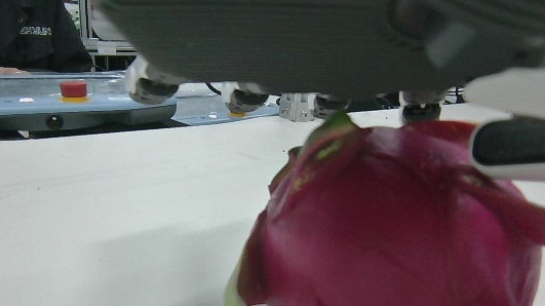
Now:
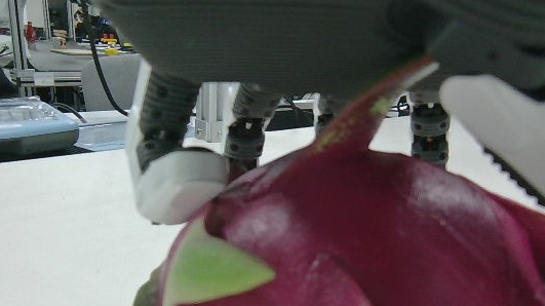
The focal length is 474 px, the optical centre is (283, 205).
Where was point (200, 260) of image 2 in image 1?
hidden
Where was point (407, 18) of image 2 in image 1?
on the gripper
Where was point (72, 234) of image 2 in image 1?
[204, 198]
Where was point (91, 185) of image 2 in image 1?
[202, 155]
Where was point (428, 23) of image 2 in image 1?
on the gripper
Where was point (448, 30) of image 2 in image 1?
on the gripper
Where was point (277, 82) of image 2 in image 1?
on the gripper
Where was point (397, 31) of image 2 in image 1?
on the gripper
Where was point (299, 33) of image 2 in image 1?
on the gripper
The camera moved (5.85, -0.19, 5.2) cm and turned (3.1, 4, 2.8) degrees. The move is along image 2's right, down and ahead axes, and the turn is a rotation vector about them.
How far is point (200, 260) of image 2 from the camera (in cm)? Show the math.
In image 1: hidden, so can't triangulate
Depth by eye ≈ 11.6 cm
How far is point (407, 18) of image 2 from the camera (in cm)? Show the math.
In image 1: it moves with the camera, so can't triangulate
Depth by eye ≈ 7.9 cm
